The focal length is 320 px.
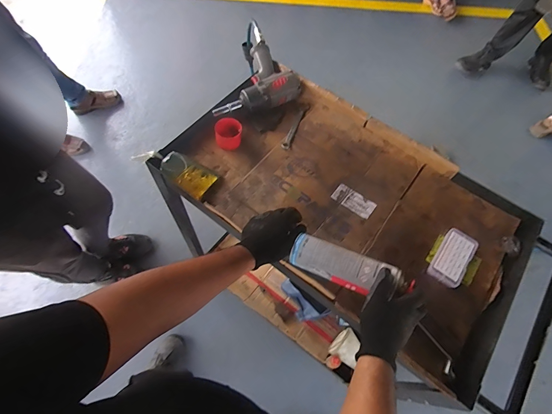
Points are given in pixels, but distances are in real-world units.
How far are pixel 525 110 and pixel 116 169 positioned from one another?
2.570 m

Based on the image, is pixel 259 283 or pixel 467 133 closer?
pixel 259 283

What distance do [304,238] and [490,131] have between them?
2.156 m

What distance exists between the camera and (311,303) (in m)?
1.326

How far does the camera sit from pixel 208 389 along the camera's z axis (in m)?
0.640

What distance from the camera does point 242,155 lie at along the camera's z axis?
2.719ft

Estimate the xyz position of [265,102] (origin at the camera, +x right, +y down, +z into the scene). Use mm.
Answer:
(-29, -283, 874)

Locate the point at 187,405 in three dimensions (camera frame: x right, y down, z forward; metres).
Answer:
(-0.170, 0.384, 0.625)

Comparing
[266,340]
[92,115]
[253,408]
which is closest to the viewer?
[253,408]

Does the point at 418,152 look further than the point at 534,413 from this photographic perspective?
No

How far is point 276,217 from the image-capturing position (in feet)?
2.069

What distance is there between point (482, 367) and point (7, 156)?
3.505 ft

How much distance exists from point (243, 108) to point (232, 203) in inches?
11.15

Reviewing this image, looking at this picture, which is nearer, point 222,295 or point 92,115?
point 222,295

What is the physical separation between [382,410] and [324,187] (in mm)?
494

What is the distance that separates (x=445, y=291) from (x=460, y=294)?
2.9 cm

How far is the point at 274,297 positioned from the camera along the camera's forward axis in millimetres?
1445

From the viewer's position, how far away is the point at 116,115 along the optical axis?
6.634ft

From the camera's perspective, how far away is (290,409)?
4.104ft

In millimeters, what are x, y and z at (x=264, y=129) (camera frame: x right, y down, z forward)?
(-30, -209, 874)

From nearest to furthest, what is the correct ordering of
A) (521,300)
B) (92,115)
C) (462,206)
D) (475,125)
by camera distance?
(521,300) < (462,206) < (92,115) < (475,125)

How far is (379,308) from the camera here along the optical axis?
1.708 feet

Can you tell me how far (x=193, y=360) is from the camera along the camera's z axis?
136.0cm
